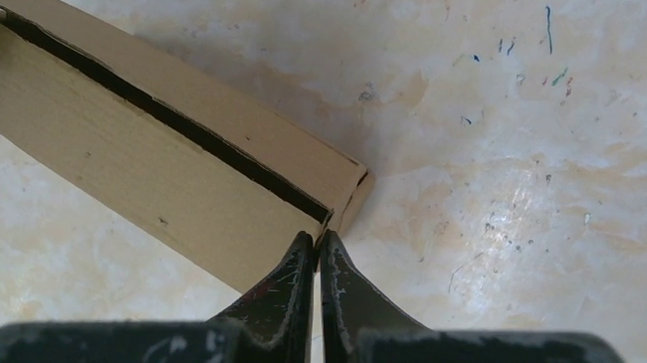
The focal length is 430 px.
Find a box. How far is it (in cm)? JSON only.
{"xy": [169, 146], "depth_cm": 17.1}
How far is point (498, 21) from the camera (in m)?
0.229
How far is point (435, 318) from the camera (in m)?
0.258
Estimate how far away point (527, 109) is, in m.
0.232
